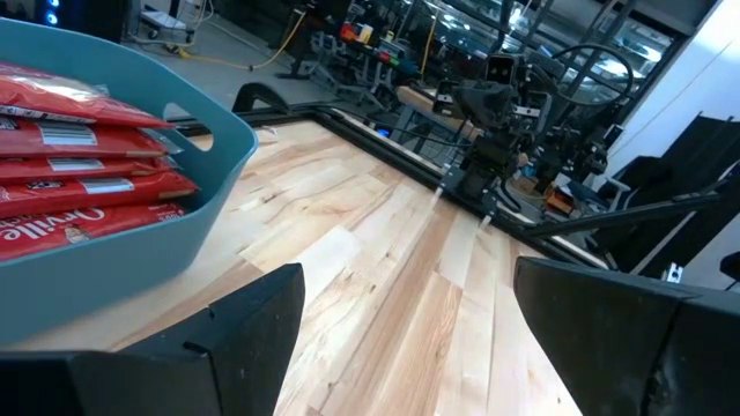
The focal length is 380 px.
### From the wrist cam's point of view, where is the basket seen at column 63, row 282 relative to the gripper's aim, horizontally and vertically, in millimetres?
In the plane normal to the approach direction, the tool must move to align with the basket seen at column 63, row 282 by 175 mm left and 47 mm down.

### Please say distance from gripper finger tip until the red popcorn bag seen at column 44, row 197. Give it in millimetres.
Distance from the fingertips to the red popcorn bag seen at column 44, row 197: 223 mm.

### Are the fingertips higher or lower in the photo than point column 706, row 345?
The fingertips are higher in the photo.

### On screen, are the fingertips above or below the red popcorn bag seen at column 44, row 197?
In the picture, the fingertips are below the red popcorn bag seen at column 44, row 197.

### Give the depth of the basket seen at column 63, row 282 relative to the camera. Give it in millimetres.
In this image, the depth of the basket seen at column 63, row 282 is roughly 196 mm.

